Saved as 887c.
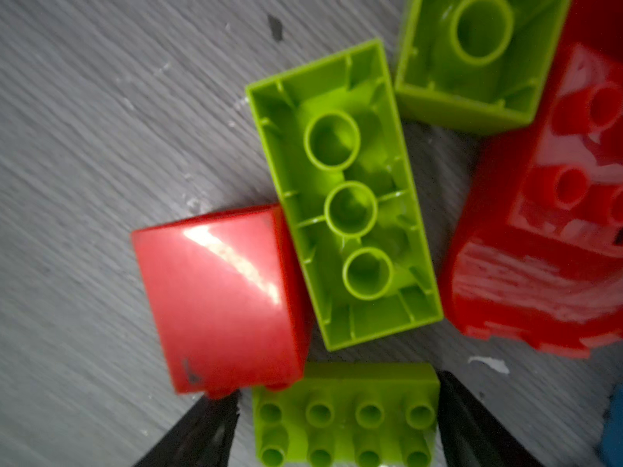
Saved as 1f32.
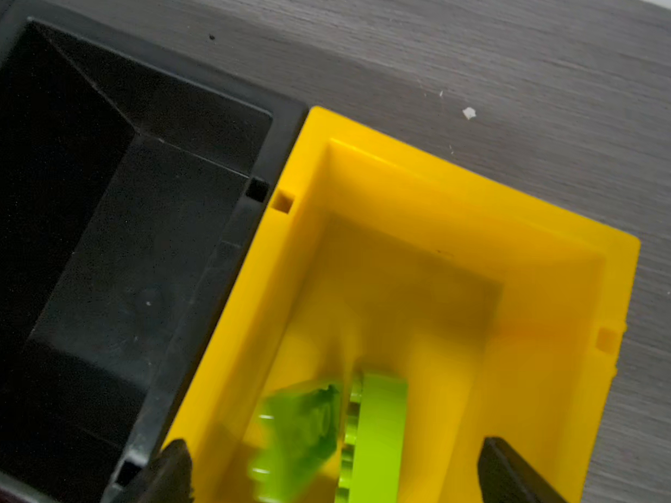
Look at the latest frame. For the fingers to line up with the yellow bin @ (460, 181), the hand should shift 4 centimeters to the right.
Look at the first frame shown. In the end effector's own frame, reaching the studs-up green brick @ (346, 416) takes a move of 0 centimeters to the right, 0 centimeters down and 1 centimeter back.
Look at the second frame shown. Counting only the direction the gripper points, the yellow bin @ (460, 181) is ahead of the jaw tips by 6 centimeters.
